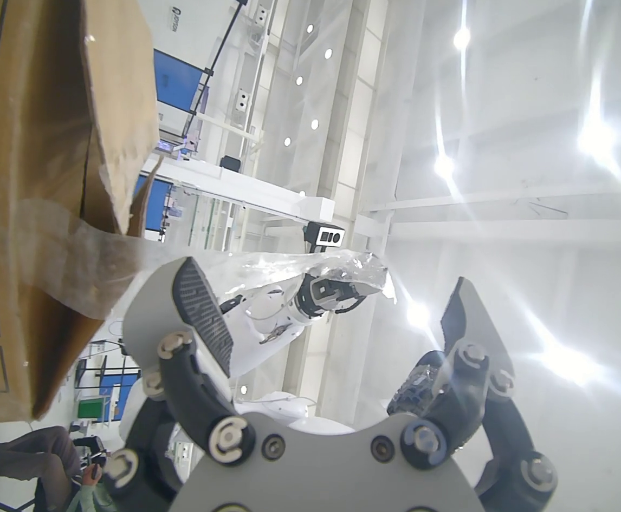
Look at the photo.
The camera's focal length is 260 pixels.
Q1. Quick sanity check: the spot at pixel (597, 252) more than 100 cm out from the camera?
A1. Yes

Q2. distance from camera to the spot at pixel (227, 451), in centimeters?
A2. It's roughly 5.3 cm from the lens.

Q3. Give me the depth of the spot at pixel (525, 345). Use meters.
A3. 3.331 m from the camera.

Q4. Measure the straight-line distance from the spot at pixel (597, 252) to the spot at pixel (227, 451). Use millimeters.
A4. About 4553 mm.

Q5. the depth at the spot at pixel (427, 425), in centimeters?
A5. Roughly 5.4 cm from the viewpoint.

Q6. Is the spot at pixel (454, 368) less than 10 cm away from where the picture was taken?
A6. Yes

